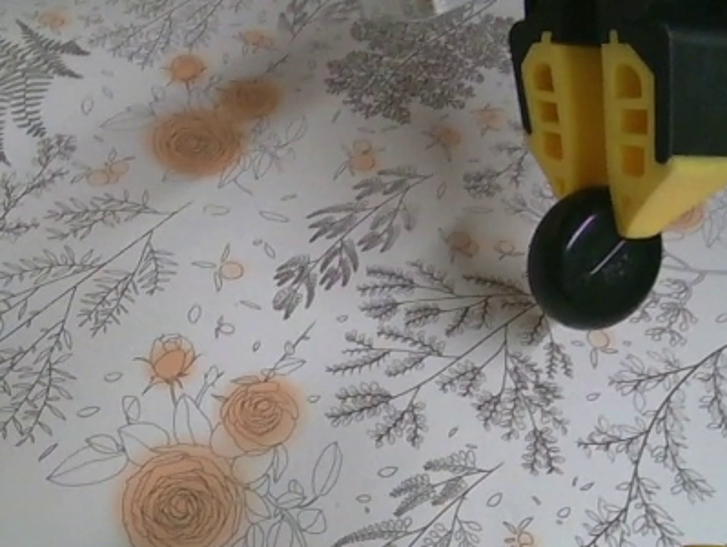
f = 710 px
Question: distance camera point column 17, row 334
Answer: 25 centimetres

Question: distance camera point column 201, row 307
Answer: 27 centimetres

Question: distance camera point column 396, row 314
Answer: 28 centimetres

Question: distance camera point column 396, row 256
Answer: 30 centimetres

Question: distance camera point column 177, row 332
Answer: 26 centimetres

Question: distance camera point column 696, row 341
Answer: 30 centimetres

